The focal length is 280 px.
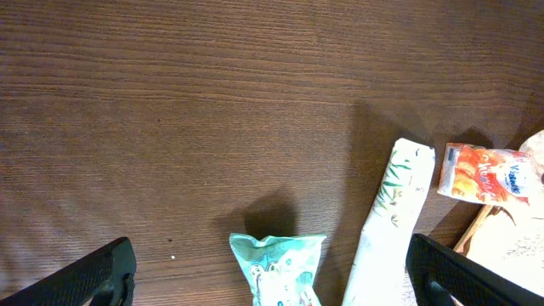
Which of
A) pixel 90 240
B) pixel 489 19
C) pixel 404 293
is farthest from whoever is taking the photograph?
pixel 404 293

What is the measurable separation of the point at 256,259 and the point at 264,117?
0.397ft

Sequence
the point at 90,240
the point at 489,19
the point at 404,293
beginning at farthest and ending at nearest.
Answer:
the point at 404,293 → the point at 489,19 → the point at 90,240

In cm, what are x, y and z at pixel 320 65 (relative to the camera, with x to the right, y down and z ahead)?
(4.3, -7.9, 24.5)

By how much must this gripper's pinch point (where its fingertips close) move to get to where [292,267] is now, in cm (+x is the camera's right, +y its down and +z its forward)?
(1.8, 6.3, 13.9)

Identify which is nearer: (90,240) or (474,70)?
(90,240)

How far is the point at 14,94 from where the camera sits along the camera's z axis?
0.208 meters

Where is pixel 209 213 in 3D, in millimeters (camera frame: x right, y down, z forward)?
(-58, 55, 250)

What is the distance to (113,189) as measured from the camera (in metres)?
0.232

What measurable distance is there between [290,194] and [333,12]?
0.167 metres

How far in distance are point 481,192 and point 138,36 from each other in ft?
1.090

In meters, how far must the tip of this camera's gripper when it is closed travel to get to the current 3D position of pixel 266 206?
0.164

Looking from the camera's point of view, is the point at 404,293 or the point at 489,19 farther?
the point at 404,293

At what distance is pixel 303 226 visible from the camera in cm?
26.8

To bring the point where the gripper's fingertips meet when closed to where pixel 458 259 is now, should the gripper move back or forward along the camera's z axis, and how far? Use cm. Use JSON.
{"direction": "back", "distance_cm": 1.8}

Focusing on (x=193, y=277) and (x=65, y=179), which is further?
(x=193, y=277)

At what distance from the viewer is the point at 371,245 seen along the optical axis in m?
0.258

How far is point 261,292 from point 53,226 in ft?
0.600

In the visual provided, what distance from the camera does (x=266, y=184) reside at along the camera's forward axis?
255mm

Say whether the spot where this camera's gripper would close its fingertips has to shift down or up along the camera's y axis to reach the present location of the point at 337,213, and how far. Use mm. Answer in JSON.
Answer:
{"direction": "down", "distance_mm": 26}

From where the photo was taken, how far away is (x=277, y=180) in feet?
0.841

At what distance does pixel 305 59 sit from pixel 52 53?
0.200 metres

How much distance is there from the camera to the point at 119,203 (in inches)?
9.25

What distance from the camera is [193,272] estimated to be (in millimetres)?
257

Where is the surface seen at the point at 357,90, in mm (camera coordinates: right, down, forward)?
(78, -58, 255)

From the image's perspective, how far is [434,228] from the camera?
29.6 cm

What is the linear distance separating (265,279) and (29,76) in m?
0.243
